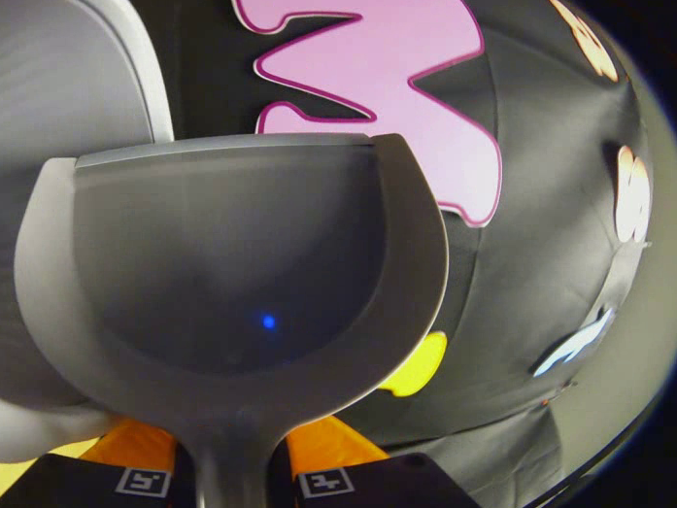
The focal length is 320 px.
The spot at (146, 170) to the spot at (120, 382), how far? Use m. Number only.
0.118
What distance separates the spot at (293, 423) from the camera? Use m. Number only.
0.096
Distance of the spot at (293, 423) relative to the spot at (288, 160)? Use m. Number only.
0.135
What's the difference between how far the spot at (383, 412) is and how far the spot at (120, 382) is from the camera? Use m. Number only.
0.463
What depth would a depth sensor at the camera report for the spot at (146, 170)? Use m. Number only.
0.130
